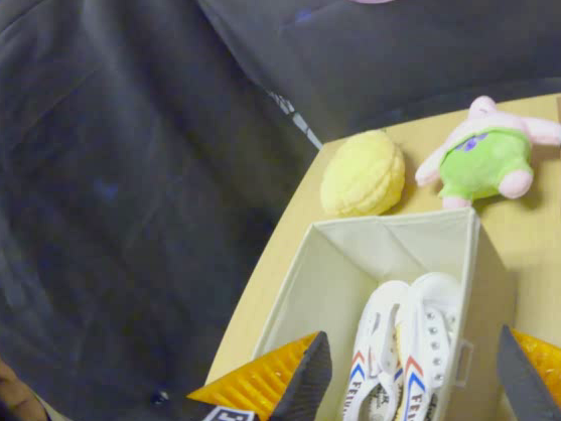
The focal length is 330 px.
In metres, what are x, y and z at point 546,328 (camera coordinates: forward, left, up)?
(0.251, -0.273, -0.156)

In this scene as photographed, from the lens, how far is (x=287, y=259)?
0.67 metres

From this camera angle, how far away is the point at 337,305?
38.0 centimetres

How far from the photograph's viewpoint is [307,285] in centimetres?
35.5

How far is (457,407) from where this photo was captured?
0.556 feet

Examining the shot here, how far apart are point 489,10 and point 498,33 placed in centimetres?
6.8

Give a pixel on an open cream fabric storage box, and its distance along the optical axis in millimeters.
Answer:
[328, 279], 377 millimeters

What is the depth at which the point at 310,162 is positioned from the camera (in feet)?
3.35

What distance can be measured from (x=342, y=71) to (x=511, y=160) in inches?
23.62

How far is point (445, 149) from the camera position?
1.378 ft

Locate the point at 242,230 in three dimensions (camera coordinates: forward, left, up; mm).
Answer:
(867, 103, -57)

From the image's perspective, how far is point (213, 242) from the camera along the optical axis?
81.4 cm

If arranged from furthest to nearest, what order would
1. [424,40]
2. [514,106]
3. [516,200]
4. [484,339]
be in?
[424,40] > [514,106] > [516,200] > [484,339]

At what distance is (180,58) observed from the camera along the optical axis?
80.4cm

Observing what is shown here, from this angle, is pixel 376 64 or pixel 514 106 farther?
pixel 376 64

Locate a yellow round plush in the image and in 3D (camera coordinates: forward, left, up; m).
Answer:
(362, 175), at (0.522, -0.130, 0.065)

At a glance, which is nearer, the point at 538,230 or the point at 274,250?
the point at 538,230

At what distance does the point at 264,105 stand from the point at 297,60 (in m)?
0.18

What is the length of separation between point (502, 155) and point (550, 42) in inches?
17.61
